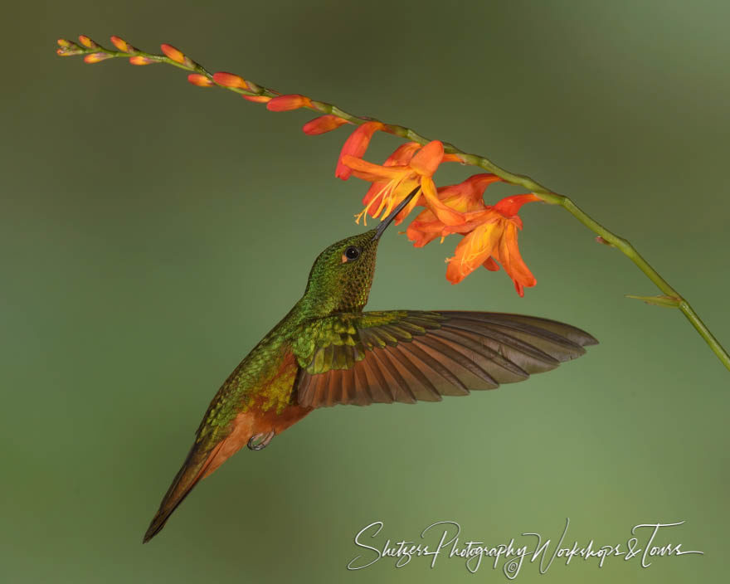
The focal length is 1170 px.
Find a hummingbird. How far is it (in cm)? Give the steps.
Position in the image: (362, 361)
Edge pixels: (206, 414), (584, 331)
Size in the image = sqrt((584 - 206)^2 + (414 - 331)^2) = 387 px
Actual size: about 9.9 cm
Depth = focal length * actual size / size in the image = 1170 * 9.9 / 387 = 29.9 cm
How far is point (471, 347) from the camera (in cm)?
27.9
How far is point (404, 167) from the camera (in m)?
0.292
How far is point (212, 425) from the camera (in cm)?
31.9
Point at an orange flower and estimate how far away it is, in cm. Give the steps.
Position in the image: (405, 182)
Edge pixels: (343, 163), (461, 213)
Size in the image = sqrt((461 - 343)^2 + (213 - 163)^2) = 128 px
Actual size: about 3.2 cm
Depth = focal length * actual size / size in the image = 1170 * 3.2 / 128 = 29.2 cm
